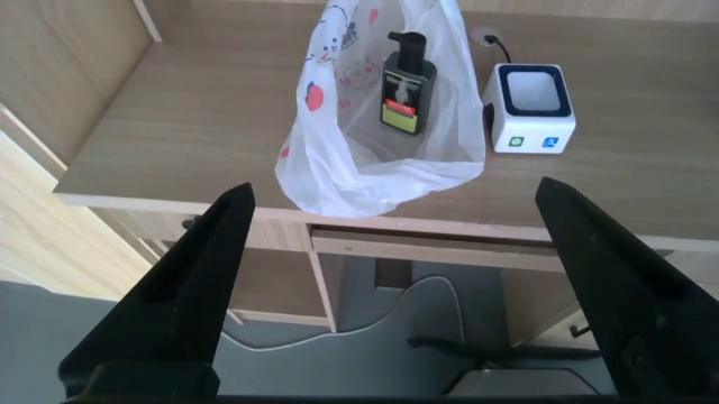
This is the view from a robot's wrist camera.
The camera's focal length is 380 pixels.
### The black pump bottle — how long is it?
Roughly 13.0cm

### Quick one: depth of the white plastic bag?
Roughly 37.0cm

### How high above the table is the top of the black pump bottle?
Roughly 13.4cm

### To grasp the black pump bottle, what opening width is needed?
Roughly 6.5cm

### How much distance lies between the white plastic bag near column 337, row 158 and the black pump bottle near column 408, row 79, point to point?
Roughly 16.5cm

